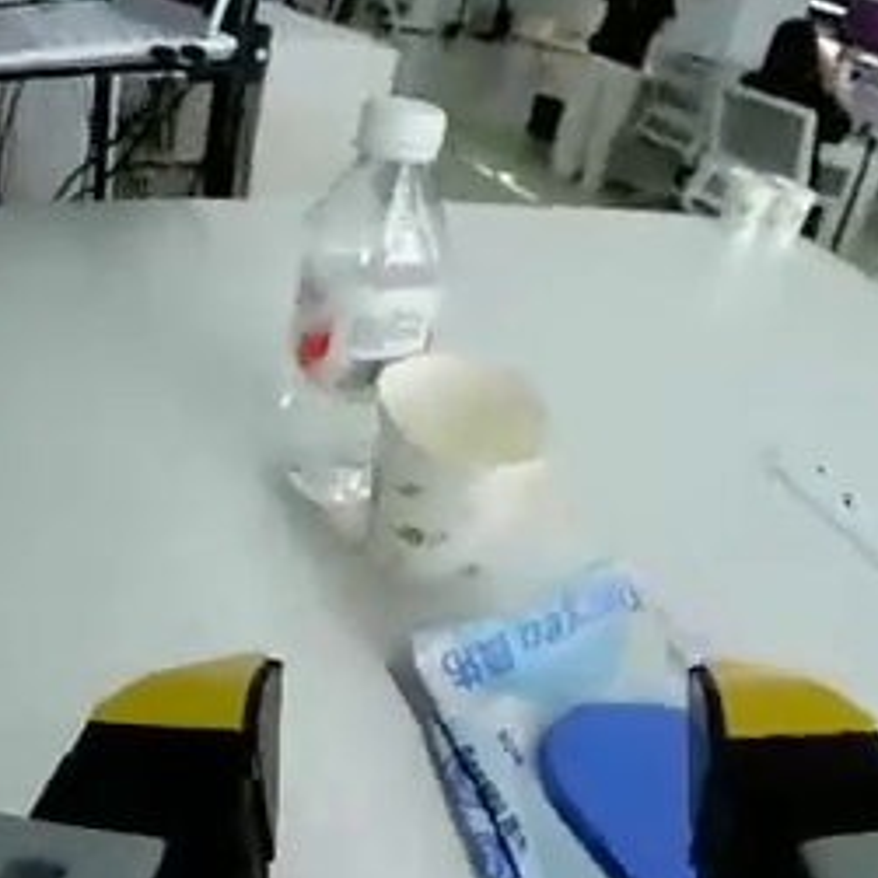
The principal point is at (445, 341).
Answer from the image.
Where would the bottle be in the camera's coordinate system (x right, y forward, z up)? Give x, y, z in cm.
(-4.2, 27.9, 1.5)

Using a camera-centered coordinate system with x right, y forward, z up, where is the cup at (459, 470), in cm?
(-0.6, 25.2, -4.3)

